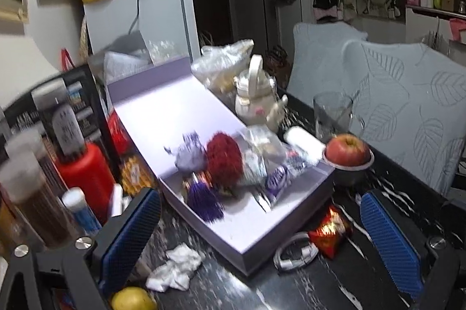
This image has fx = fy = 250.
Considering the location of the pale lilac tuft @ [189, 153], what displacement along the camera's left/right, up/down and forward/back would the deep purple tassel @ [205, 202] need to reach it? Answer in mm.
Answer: left by 33 millimetres, up by 79 millimetres, forward by 34 millimetres
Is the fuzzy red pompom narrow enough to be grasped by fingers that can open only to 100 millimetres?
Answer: yes
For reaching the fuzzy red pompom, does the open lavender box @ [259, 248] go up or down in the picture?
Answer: up
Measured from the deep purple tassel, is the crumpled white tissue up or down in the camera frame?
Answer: down
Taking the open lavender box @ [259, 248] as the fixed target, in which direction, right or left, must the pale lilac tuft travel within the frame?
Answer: right
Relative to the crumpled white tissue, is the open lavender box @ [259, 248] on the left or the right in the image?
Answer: right
